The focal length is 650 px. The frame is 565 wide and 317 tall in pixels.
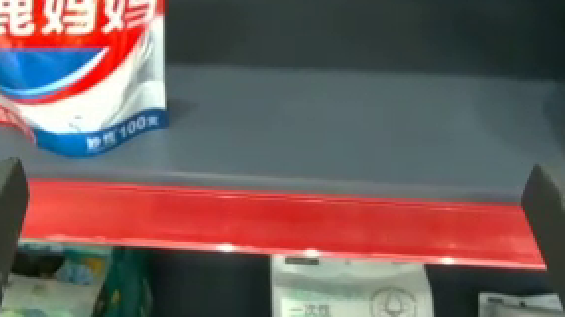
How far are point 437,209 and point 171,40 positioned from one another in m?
0.260

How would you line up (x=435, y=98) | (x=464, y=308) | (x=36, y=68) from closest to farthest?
(x=36, y=68) → (x=435, y=98) → (x=464, y=308)

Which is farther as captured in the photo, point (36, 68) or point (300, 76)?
point (300, 76)

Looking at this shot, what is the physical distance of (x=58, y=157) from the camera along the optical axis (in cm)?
40.9

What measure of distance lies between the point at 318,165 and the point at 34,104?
0.177 m

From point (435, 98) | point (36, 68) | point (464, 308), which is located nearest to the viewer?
point (36, 68)

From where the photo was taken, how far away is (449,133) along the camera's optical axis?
453 millimetres

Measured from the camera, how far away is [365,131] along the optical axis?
17.67 inches

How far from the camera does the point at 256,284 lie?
817mm

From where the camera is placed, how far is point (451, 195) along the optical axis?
40.3cm

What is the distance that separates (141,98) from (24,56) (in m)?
0.075

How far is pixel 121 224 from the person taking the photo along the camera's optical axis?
15.57 inches

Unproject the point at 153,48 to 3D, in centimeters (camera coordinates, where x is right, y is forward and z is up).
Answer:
(-7.9, 39.8, 6.6)

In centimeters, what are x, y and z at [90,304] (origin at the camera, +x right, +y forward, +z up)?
(-17.0, 55.9, -12.8)

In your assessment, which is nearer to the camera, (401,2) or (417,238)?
(417,238)

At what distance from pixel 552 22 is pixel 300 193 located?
31.5cm

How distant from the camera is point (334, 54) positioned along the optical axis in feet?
1.731

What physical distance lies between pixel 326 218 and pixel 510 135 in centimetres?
14.7

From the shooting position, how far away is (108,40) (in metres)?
0.377

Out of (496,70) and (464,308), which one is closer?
(496,70)

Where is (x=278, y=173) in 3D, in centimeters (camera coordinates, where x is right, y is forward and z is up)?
(-0.4, 40.6, -1.0)

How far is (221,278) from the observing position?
0.821 m

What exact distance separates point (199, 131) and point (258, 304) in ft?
1.340
